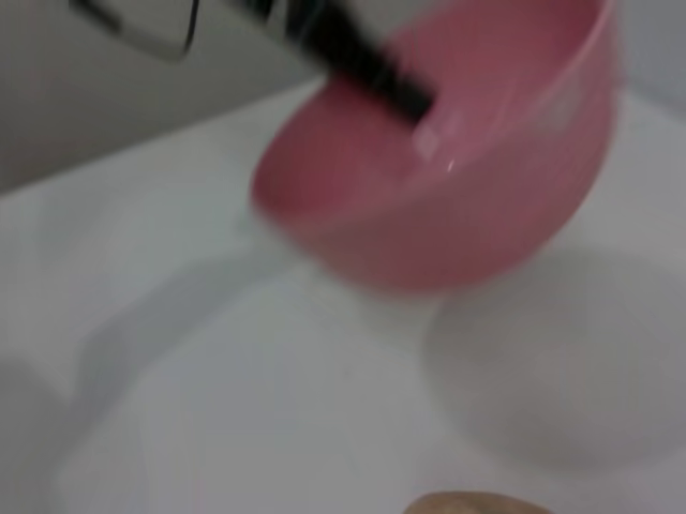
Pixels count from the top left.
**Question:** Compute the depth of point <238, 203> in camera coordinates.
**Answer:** 23.0in

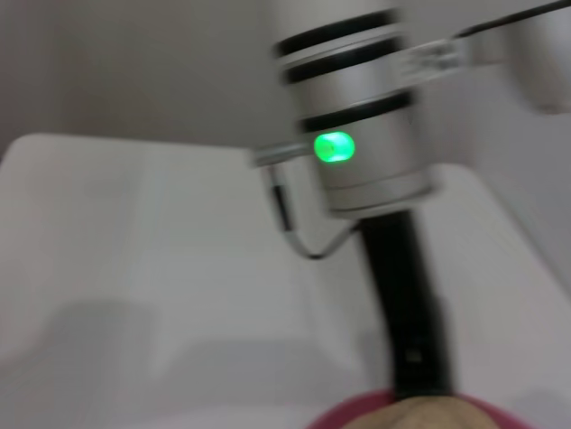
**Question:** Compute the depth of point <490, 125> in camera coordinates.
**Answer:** 27.3in

